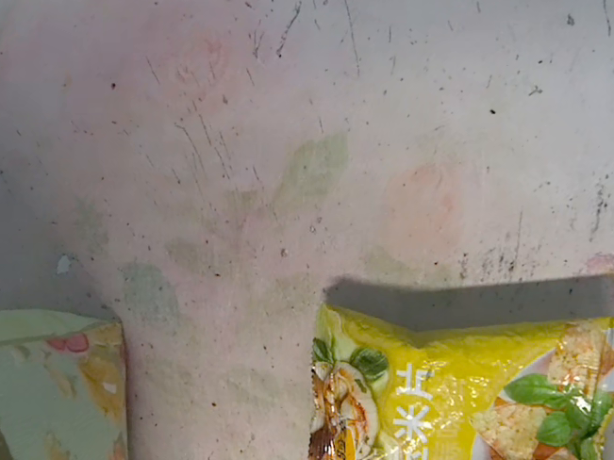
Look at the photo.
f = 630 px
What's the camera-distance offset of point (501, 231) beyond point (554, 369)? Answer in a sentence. Subtracting the depth of point (554, 369) from that of point (501, 231) gives 4.5 centimetres.
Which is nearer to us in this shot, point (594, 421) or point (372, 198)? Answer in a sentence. Between point (372, 198) and point (594, 421), the nearer to the camera turns out to be point (594, 421).
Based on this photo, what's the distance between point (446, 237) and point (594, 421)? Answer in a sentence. The vector from point (446, 237) to point (594, 421) has a length of 10.5 centimetres.
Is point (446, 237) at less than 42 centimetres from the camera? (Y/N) Y
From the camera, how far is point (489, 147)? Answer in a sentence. The distance from the camera to point (489, 147) comes out to 32.7 centimetres.
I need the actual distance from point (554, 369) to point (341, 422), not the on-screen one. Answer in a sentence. The actual distance between point (554, 369) and point (341, 422) is close to 9.8 centimetres.
